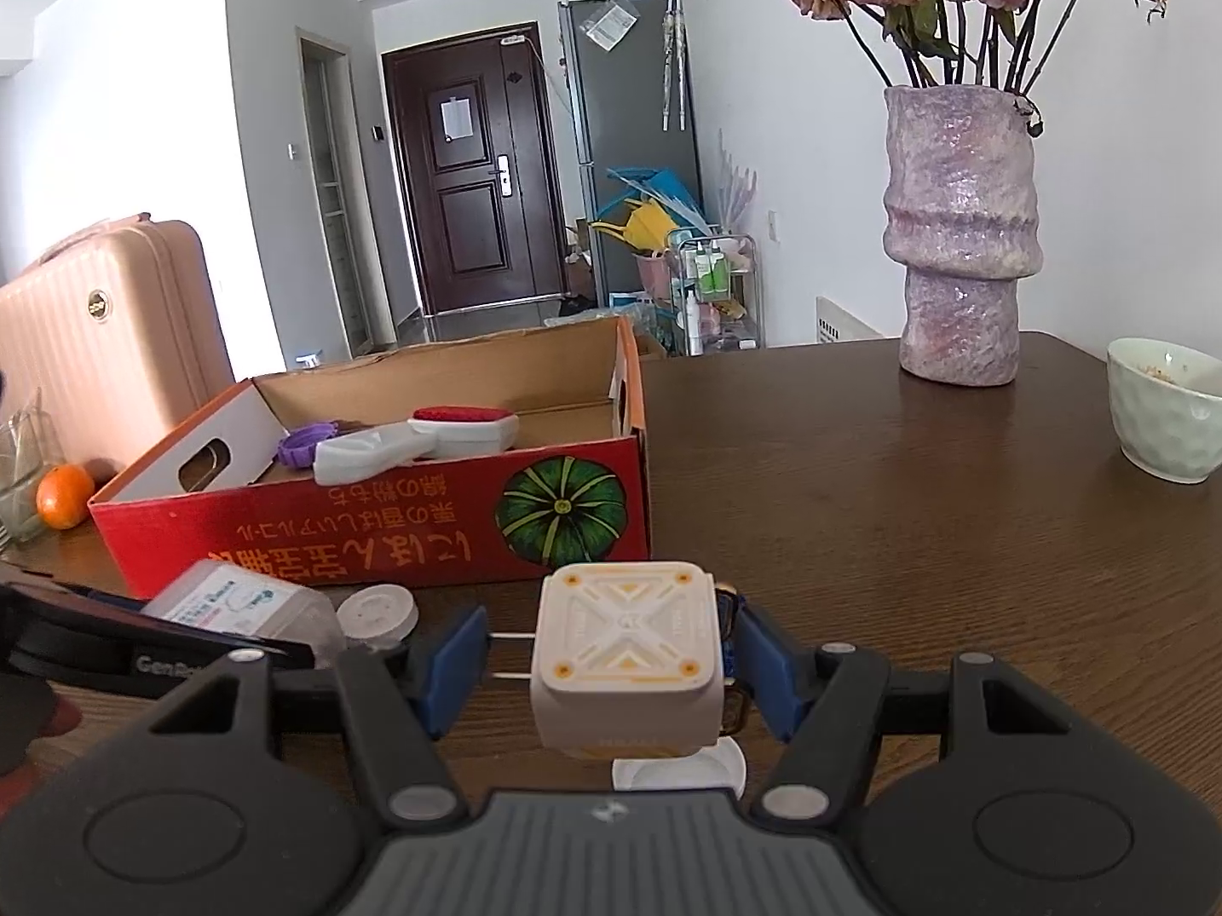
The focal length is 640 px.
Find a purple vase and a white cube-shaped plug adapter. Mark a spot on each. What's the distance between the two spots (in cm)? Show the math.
Purple vase: at (960, 236), depth ≈ 40.0 cm
White cube-shaped plug adapter: at (622, 657), depth ≈ 12.3 cm
Offset in the image plane ≈ 33.2 cm
Depth offset = 40.0 − 12.3 = 27.7 cm
Total distance = √(offset in the image plane² + depth offset²) = √(33.2² + 27.7²) = 43.2 cm
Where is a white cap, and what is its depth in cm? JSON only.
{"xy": [678, 772], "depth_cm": 17.9}
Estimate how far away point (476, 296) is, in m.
4.689
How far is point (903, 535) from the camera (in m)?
0.299
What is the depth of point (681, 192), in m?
2.368
